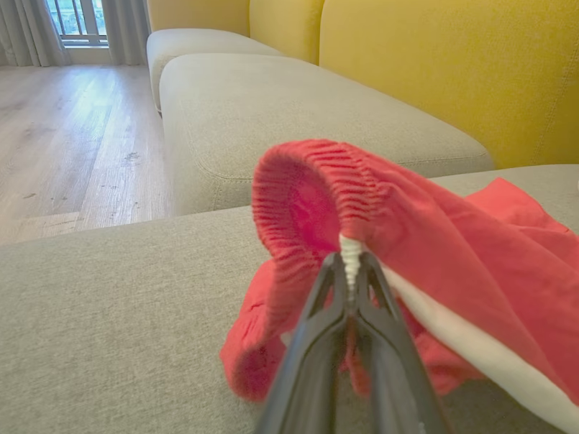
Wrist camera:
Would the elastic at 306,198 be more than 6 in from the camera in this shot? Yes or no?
no
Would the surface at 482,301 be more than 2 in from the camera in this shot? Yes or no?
yes
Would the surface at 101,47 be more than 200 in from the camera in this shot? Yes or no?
no
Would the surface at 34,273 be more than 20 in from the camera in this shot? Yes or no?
no
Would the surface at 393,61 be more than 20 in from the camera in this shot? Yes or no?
yes
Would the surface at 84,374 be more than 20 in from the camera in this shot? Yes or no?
no
